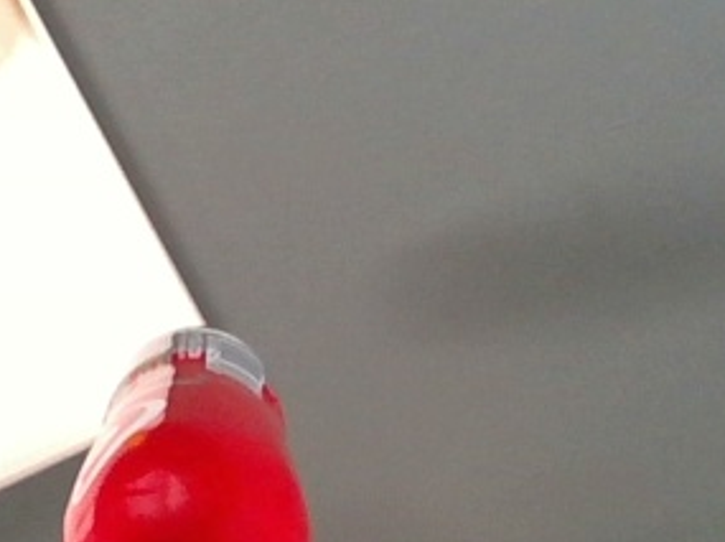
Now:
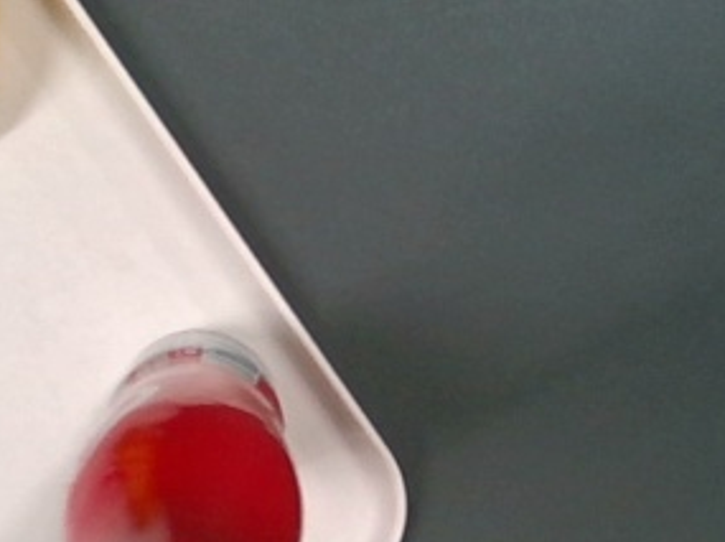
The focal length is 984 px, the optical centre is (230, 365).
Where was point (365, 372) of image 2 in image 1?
[200, 273]
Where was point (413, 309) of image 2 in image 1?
[236, 237]
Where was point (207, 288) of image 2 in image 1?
[105, 206]
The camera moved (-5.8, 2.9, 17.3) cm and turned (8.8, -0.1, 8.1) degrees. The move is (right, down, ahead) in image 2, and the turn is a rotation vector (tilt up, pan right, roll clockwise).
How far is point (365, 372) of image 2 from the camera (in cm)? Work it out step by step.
In image 1: (200, 273)
Lens distortion: small
With the camera's turn undone = (200, 273) rotated by (-8.8, 0.1, -8.1) degrees = (200, 429)
Disparity in x = 200 - 365 = -165 px
Pixels from centre = 200 - 230 = -30 px
Depth = (focal length * move right - pixels from centre * move ahead) / disparity = (984 * (-5.8) - (-30) * 17.3) / (-165) = (-5707.2 - (-519)) / (-165) = -5188.2 / (-165) = 31.4 cm
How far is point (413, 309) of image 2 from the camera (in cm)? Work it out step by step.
In image 1: (236, 237)
Lens distortion: small
With the camera's turn undone = (236, 237) rotated by (-8.8, 0.1, -8.1) degrees = (230, 389)
Disparity in x = 230 - 413 = -183 px
Pixels from centre = 230 - 230 = 0 px
Depth = (focal length * move right - pixels from centre * move ahead) / disparity = (984 * (-5.8) - 0 * 17.3) / (-183) = (-5707.2 - 0) / (-183) = -5707.2 / (-183) = 31.2 cm
